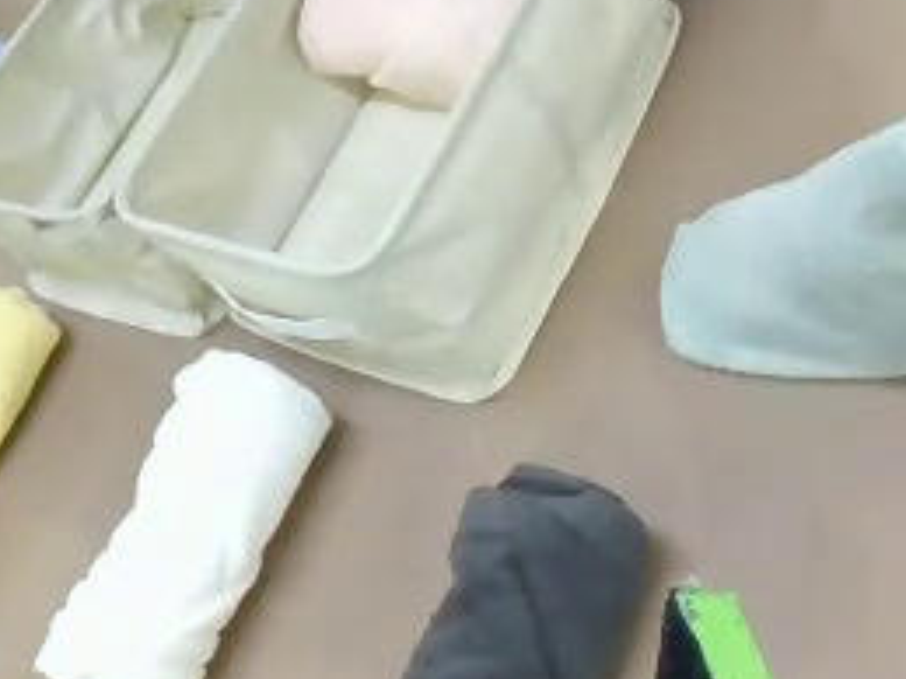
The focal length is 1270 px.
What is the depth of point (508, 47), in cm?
63.1
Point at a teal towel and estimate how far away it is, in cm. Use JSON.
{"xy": [872, 267], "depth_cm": 47.1}
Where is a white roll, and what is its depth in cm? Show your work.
Position in the image: (159, 593)
Opposite edges: (123, 522), (250, 581)
Size in pixels = √((250 − 123)² + (581 − 522)²) = 140 px
Real size ≈ 7.6 cm
Distance from the camera = focal length × real size ÷ size in pixels = 1270 × 7.6 ÷ 140 = 68.9 cm
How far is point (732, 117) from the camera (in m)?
0.696
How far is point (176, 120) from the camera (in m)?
0.757
